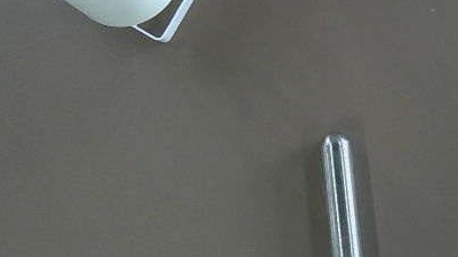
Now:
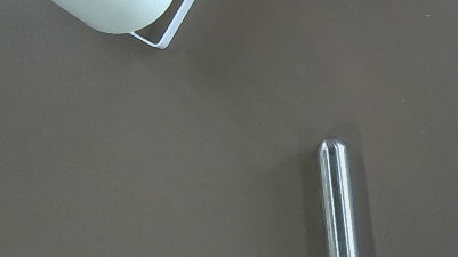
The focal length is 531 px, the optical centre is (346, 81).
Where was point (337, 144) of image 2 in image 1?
[341, 139]
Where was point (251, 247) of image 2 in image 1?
[254, 242]
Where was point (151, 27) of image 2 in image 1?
[154, 21]
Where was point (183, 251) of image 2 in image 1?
[185, 246]
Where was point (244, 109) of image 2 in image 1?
[248, 103]
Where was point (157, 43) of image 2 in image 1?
[159, 37]
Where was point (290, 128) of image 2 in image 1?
[293, 123]
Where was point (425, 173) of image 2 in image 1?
[429, 168]
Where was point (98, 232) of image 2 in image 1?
[100, 226]
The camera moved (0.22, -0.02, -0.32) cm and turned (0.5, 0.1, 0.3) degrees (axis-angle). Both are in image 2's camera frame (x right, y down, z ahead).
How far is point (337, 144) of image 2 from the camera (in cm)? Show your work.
Same point in image 1: (341, 139)
Lens distortion: small
Corrected for the turn = (341, 139) rotated by (-0.5, -0.1, -0.3) degrees = (340, 144)
Shift in x = 340 − 337 = 3 px, too small to triangulate
Estimated depth ≈ 38.9 cm
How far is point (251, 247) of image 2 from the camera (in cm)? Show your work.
Same point in image 1: (254, 242)
Lens distortion: small
Corrected for the turn = (254, 242) rotated by (-0.5, -0.1, -0.3) degrees = (254, 248)
Shift in x = 254 − 251 = 3 px, too small to triangulate
Estimated depth ≈ 39.8 cm
